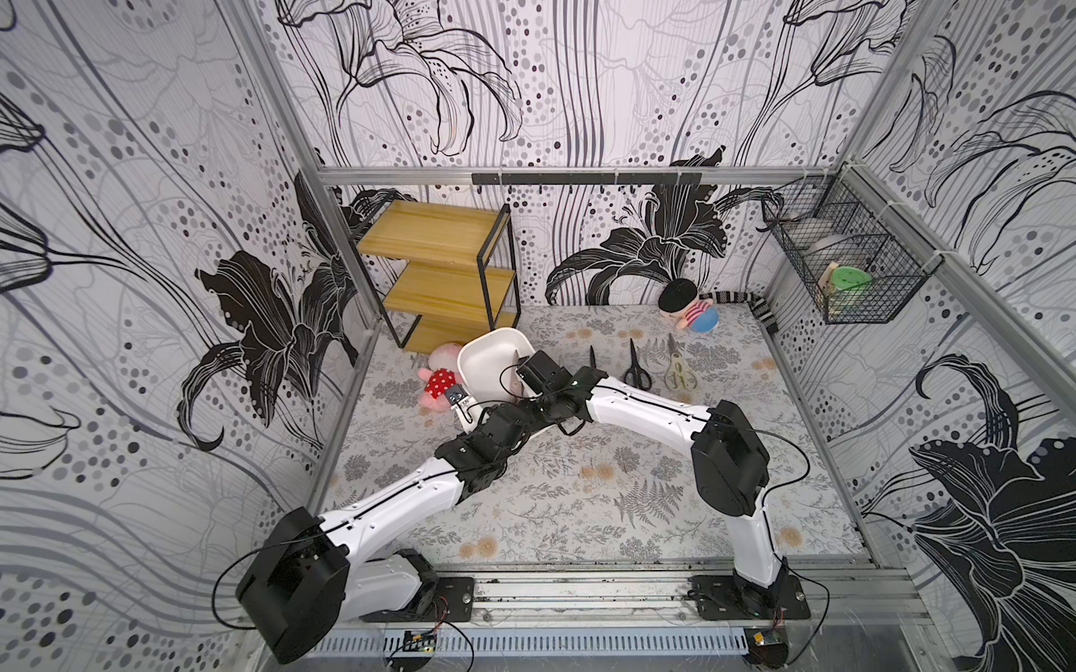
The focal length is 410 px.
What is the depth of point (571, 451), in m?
0.945
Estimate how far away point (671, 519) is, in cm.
84.7
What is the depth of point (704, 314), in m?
1.133
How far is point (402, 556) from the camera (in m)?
0.659
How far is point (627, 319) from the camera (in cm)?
121.7
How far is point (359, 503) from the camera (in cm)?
48.3
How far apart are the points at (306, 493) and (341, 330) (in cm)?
41.1
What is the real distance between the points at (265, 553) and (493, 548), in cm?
46.5
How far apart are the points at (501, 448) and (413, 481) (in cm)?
15.6
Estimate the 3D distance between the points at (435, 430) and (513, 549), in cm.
33.3
